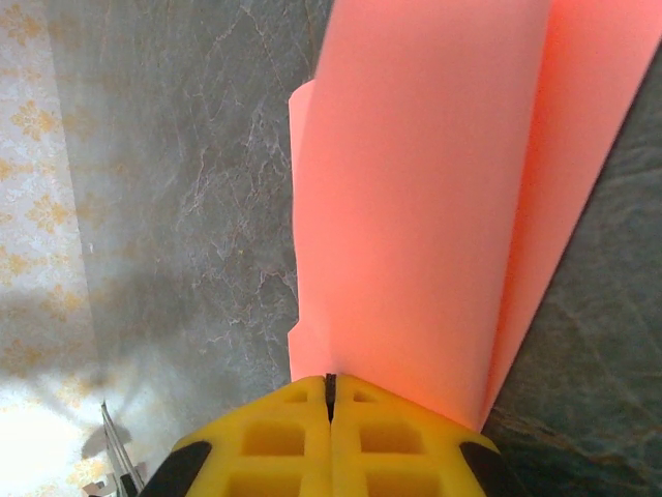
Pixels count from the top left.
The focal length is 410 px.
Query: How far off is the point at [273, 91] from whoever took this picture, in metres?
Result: 0.108
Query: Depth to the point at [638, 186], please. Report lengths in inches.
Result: 1.8
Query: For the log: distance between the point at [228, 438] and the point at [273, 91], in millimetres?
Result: 84
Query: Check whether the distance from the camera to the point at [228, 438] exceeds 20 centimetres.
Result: No
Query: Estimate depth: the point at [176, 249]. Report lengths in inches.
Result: 7.8
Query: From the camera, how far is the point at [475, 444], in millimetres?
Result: 63
